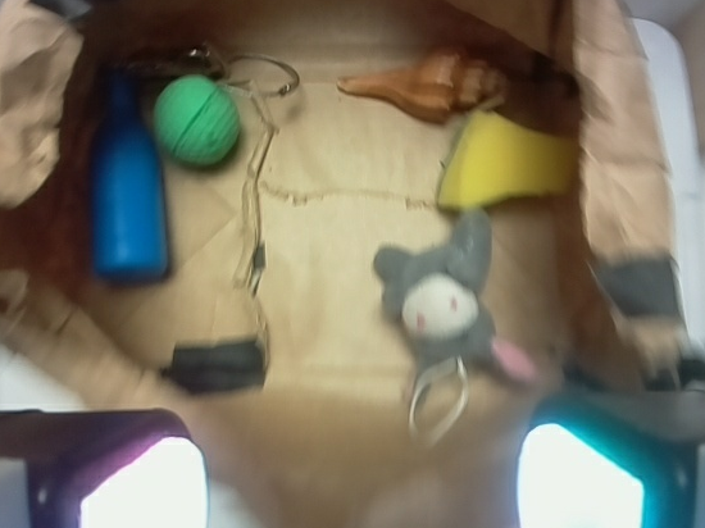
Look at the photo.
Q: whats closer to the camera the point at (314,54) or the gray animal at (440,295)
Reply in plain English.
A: The gray animal at (440,295), by the look of it.
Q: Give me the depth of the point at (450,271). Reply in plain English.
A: Depth: 19.4 cm.
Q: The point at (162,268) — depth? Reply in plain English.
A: The camera is 21.3 cm from the point at (162,268).
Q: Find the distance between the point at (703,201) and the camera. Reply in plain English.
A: Approximately 22.5 cm.
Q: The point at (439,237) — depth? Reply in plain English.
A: About 22.9 cm from the camera.
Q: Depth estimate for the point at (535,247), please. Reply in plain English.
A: Approximately 22.4 cm.
